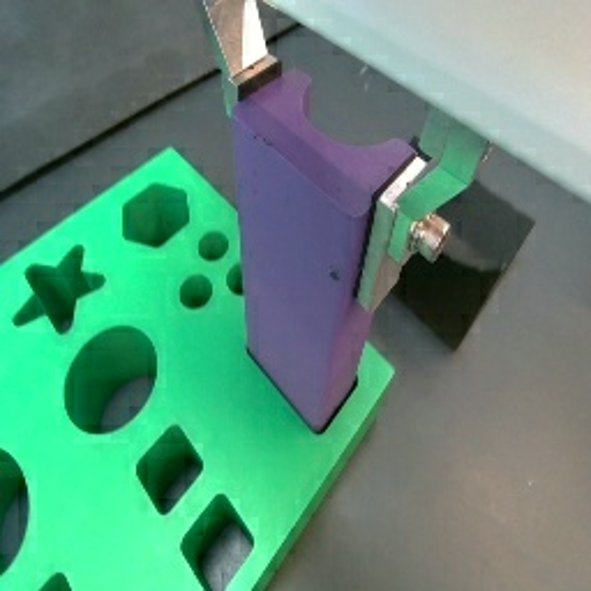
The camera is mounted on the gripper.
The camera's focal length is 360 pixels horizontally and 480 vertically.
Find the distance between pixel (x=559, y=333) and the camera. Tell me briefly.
The range from the camera to pixel (x=559, y=333) is 29.1 cm.

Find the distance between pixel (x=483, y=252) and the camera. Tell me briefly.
The range from the camera to pixel (x=483, y=252) is 32.1 cm.

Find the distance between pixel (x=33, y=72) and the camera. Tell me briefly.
The range from the camera to pixel (x=33, y=72) is 34.7 cm.

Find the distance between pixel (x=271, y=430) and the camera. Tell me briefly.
The range from the camera to pixel (x=271, y=430) is 20.1 cm.

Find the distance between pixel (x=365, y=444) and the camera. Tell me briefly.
The range from the camera to pixel (x=365, y=444) is 24.7 cm.

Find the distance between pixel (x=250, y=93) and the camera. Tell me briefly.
The range from the camera to pixel (x=250, y=93) is 13.6 cm.

